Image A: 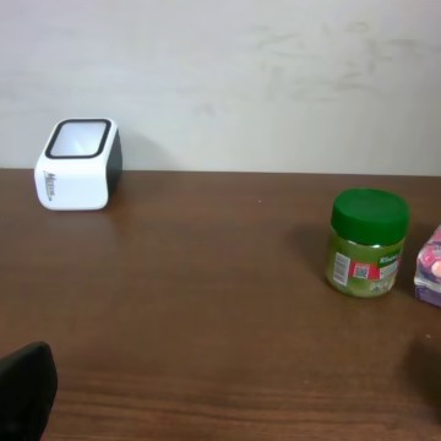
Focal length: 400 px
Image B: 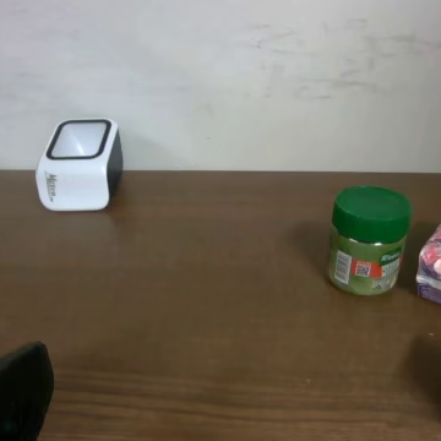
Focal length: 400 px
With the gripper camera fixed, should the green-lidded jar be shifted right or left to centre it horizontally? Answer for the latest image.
left
